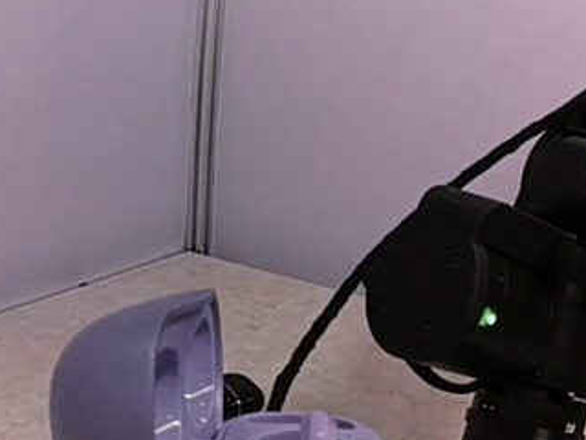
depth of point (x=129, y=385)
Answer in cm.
Point (x=129, y=385) sits about 6.0 centimetres away.
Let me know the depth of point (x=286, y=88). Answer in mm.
Close to 933 millimetres.
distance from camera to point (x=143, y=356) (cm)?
That's 6.1 centimetres.
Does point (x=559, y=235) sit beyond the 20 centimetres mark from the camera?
yes
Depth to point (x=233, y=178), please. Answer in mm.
It's roughly 1010 millimetres from the lens.
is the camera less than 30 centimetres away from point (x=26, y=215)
no
